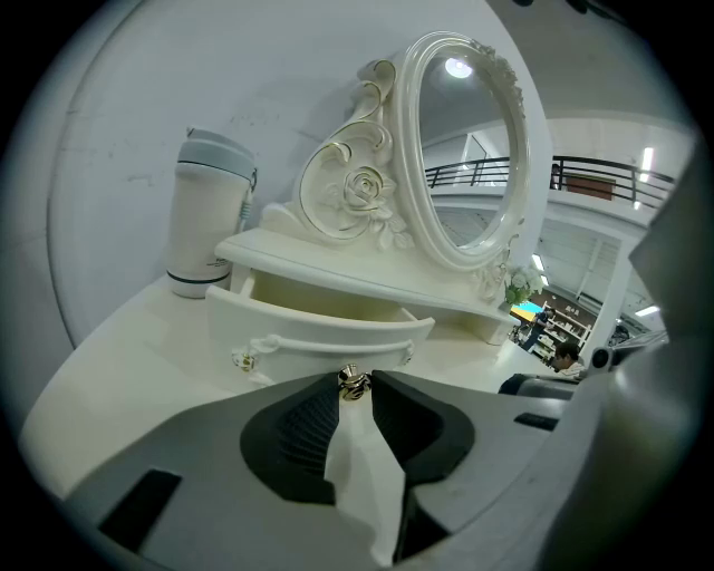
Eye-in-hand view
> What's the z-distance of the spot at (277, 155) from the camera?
8.3 in
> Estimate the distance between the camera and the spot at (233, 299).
3.3 in
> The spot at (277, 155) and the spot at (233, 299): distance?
9.9 in
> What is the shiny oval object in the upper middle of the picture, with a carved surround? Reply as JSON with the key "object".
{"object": "mirror"}
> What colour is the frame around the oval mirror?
White or cream
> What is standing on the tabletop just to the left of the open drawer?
A tumbler with a lid
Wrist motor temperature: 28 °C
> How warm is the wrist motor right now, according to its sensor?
The wrist motor is at 28 °C.
